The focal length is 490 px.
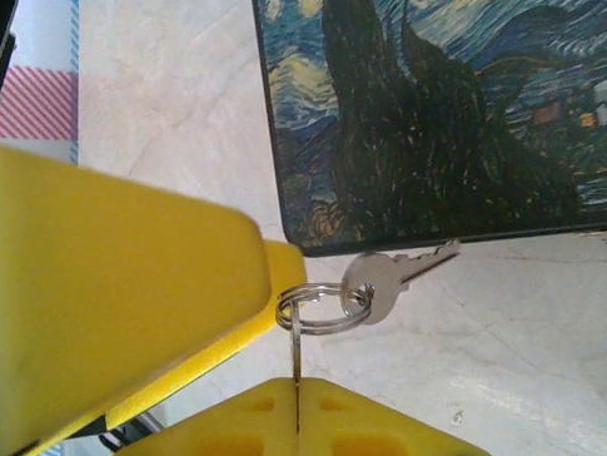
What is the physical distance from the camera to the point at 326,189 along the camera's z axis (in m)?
0.189

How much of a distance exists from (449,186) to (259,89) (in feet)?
0.719

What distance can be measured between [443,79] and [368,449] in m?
0.116

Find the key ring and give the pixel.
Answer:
[321,310]

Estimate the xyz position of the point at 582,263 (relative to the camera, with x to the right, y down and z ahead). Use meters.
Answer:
(0.116, 0.015, 0.207)

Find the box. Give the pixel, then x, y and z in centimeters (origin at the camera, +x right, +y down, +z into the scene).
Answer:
[458,82], at (4.7, -4.4, 14.8)

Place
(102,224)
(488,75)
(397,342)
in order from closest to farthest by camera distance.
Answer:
(102,224)
(488,75)
(397,342)

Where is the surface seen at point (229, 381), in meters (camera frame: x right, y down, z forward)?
(-0.060, 0.123, 0.396)

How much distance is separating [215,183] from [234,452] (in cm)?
32.7

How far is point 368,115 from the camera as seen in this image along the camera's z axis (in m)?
0.172

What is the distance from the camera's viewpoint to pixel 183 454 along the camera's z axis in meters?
0.067

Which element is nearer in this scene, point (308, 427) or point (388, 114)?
point (308, 427)

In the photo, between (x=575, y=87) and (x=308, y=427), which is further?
(x=575, y=87)

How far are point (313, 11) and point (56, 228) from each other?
0.159 meters

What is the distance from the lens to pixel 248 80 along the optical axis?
349 millimetres

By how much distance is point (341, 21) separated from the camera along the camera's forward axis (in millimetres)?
177

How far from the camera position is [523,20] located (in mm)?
133

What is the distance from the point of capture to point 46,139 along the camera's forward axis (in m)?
0.617

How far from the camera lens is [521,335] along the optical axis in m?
0.227
